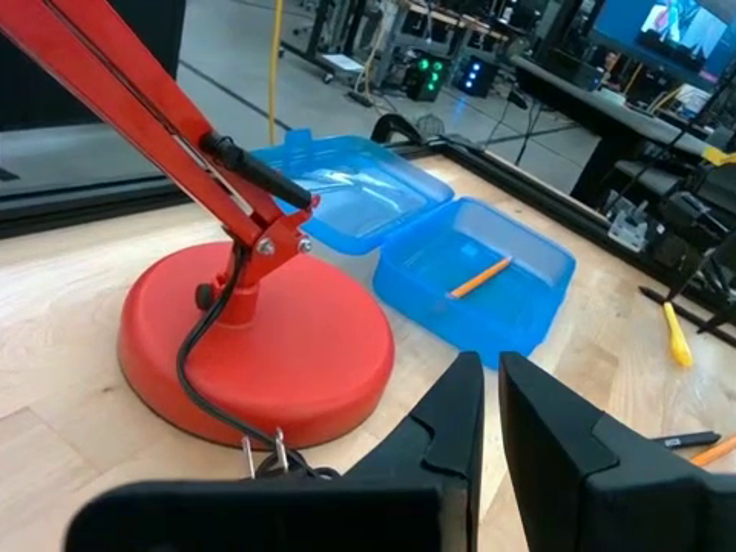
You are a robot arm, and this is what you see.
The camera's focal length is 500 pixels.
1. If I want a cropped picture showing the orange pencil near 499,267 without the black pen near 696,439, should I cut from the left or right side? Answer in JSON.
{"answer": "right"}
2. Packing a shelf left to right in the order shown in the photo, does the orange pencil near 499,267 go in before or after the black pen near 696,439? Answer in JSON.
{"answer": "before"}
